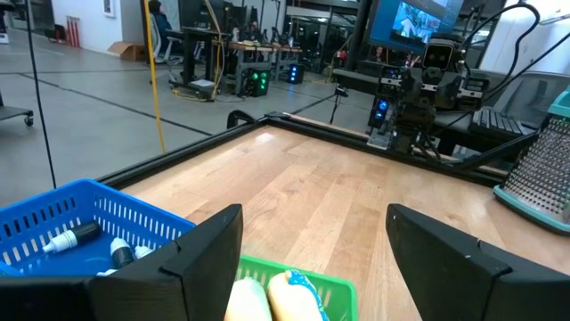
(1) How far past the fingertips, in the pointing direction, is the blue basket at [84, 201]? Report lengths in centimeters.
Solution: 17.9 cm ahead.
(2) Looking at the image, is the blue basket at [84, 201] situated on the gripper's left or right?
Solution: Confirmed: left.
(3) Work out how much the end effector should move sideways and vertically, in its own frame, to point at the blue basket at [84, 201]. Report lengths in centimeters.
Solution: Move the gripper 23.0 cm left and 8.8 cm down.
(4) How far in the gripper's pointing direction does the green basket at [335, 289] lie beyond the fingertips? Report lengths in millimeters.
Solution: About 93 mm, forward only.
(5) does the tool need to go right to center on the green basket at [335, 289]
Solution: yes
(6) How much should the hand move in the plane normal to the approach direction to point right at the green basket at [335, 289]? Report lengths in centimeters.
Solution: Go 2.9 cm right and 12.4 cm down.
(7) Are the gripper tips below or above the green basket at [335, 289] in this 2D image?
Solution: In the 2D image, the gripper tips are above the green basket at [335, 289].
